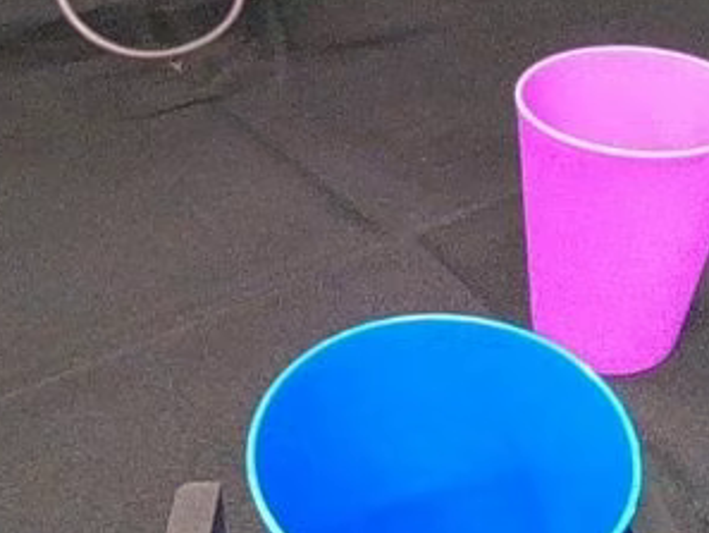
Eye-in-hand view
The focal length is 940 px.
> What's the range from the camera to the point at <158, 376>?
0.291m.
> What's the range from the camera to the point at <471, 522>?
0.198m.
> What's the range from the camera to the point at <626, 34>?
0.475m.
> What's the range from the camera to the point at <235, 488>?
0.257m.
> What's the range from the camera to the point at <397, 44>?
0.476m.
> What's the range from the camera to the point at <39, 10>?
0.533m.
